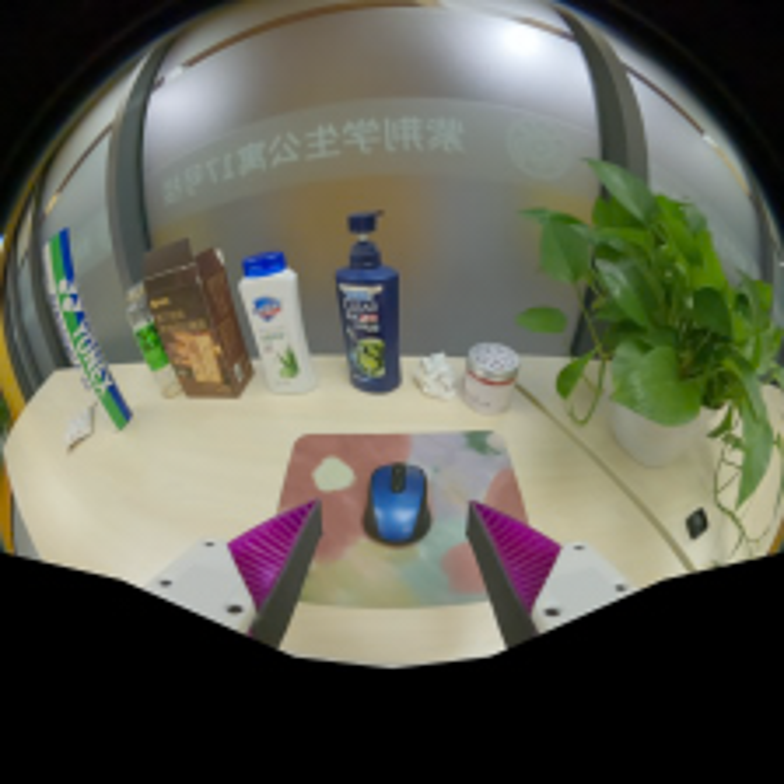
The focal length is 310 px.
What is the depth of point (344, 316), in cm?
37.0
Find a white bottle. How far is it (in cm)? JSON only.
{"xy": [267, 316], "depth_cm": 36.0}
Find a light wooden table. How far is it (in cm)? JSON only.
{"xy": [176, 474], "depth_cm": 31.9}
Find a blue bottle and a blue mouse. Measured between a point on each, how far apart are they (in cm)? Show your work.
Blue bottle: pixel (362, 295), depth ≈ 34.0 cm
Blue mouse: pixel (397, 502), depth ≈ 26.1 cm
Offset in the image plane ≈ 21.2 cm
Depth offset = 34.0 - 26.1 = 7.9 cm
Distance = √(offset in the image plane² + depth offset²) = √(21.2² + 7.9²) = 22.6 cm
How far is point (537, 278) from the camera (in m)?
0.49
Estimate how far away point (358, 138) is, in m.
0.36
